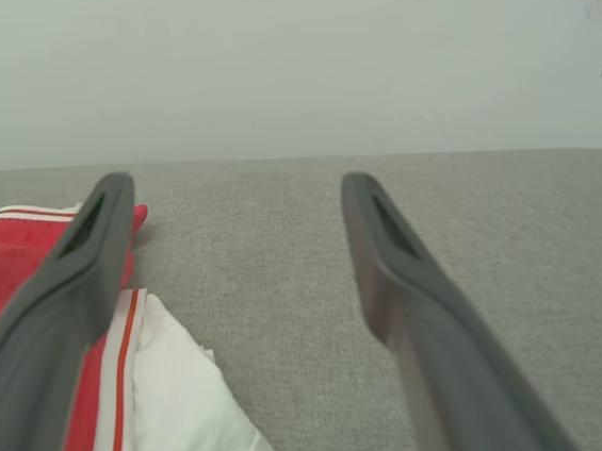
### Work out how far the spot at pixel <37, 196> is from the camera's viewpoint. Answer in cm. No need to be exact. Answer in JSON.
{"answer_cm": 45}

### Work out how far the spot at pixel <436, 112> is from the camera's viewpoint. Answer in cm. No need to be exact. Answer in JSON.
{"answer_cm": 67}

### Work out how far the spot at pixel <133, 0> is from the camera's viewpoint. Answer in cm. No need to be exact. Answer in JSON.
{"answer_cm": 59}

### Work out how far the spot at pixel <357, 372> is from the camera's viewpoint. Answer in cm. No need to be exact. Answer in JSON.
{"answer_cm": 28}

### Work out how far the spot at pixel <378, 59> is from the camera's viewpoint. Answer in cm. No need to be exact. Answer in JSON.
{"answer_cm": 63}

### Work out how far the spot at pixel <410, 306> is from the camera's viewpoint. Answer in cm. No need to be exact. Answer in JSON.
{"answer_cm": 8}

